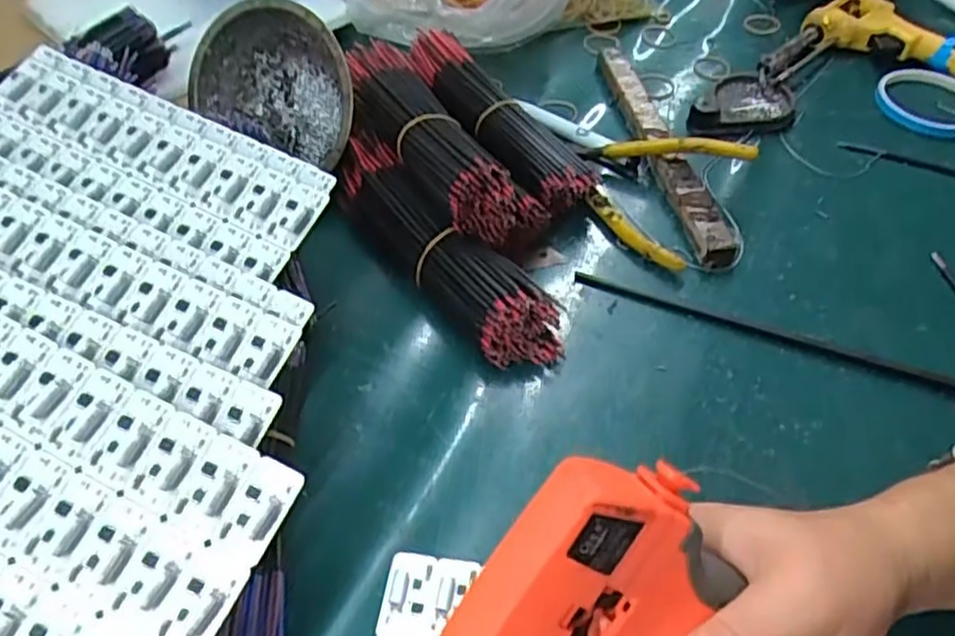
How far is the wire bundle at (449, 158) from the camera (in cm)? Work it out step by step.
Endpoints: (348, 51), (524, 246)
Real size ≈ 17.1 cm
Size in pixels = √((524 - 348)² + (246 - 51)²) = 263 px
Focal length ≈ 720 px
Distance from the camera = focal length · real size / size in pixels = 720 · 17.1 / 263 = 46.8 cm
